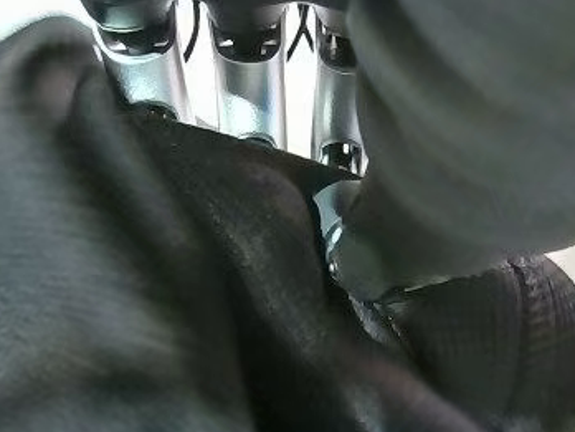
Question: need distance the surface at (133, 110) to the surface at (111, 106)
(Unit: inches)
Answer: 0.2 in

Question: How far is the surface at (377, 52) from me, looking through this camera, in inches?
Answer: 2.0 in

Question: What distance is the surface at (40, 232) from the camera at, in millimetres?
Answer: 62 mm

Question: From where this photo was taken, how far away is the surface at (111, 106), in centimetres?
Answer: 7.8 cm

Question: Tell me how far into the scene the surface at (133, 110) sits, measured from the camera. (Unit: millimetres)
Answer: 82 mm

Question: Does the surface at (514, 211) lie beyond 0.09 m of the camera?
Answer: no

